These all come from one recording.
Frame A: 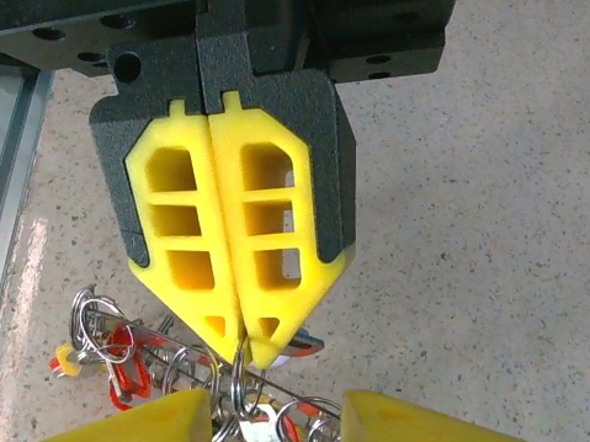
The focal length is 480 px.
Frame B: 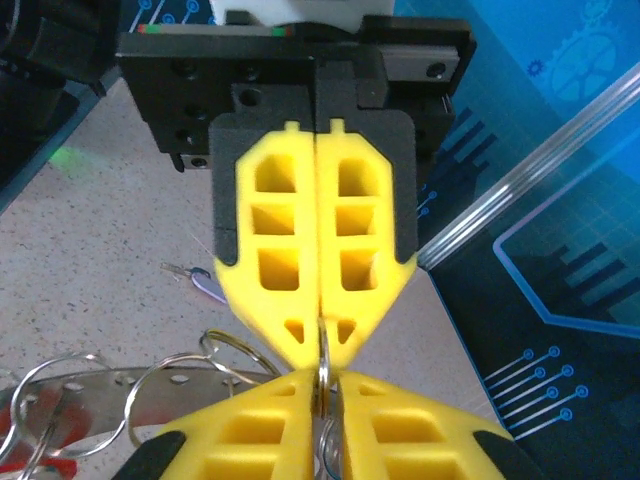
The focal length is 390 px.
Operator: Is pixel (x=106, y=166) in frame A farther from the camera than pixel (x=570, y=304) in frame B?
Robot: Nope
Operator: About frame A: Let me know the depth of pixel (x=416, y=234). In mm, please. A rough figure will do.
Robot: 343mm
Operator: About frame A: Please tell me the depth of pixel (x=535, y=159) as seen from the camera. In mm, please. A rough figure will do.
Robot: 398mm
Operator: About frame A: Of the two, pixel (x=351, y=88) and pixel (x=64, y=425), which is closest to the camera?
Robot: Pixel (x=64, y=425)
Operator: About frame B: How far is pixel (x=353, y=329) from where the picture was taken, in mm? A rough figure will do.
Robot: 97mm
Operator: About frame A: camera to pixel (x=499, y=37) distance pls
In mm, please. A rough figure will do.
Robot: 456mm
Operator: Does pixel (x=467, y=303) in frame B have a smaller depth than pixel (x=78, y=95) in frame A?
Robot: Nope
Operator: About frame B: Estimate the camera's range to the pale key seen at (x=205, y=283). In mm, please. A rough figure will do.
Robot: 383mm
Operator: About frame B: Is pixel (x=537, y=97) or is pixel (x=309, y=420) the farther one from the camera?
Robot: Pixel (x=537, y=97)
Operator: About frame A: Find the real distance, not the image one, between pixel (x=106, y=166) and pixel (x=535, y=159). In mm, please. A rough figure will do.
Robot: 377mm
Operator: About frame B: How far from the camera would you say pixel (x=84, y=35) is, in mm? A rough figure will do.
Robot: 291mm
